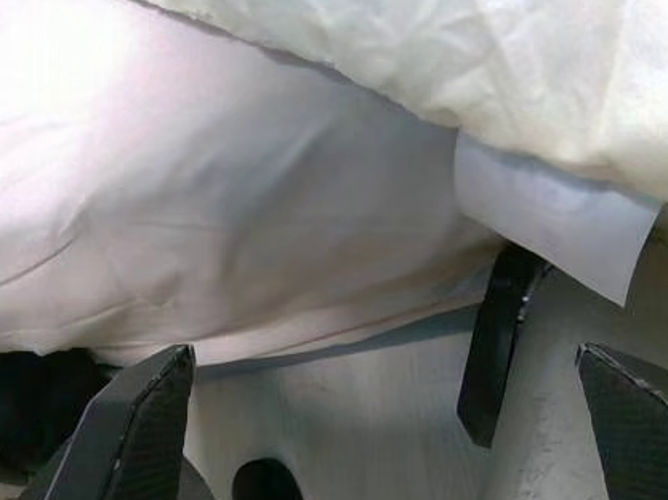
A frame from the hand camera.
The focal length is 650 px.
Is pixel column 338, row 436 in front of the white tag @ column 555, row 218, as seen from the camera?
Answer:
No
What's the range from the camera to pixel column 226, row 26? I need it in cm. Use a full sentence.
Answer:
Measured from the camera, pixel column 226, row 26 is 21.7 cm away.
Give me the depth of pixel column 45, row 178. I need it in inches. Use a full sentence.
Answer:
From the lens, pixel column 45, row 178 is about 10.1 in away.
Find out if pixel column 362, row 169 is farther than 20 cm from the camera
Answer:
Yes
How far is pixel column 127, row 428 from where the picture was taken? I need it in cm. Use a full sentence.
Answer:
The estimated depth of pixel column 127, row 428 from the camera is 8.2 cm.
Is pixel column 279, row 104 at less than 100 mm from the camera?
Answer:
No
